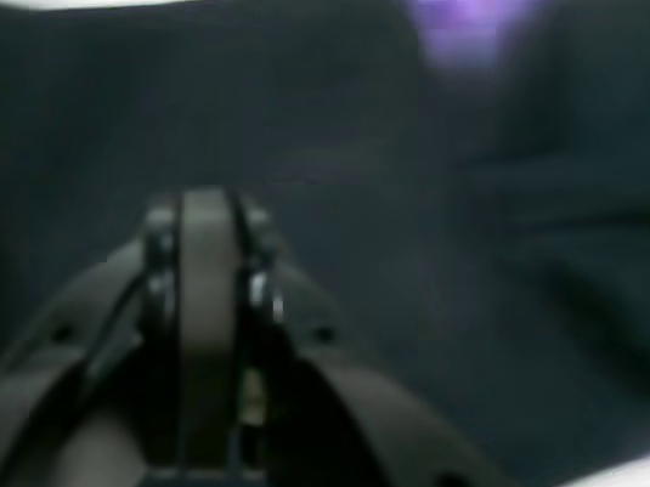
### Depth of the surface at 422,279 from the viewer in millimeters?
~256 mm

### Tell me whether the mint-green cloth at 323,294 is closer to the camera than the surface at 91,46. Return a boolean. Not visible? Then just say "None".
None

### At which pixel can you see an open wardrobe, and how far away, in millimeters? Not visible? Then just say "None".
None

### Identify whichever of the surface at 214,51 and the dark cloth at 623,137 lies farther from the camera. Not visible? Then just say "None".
the dark cloth at 623,137

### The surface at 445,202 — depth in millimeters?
~267 mm

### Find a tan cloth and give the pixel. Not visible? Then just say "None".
None

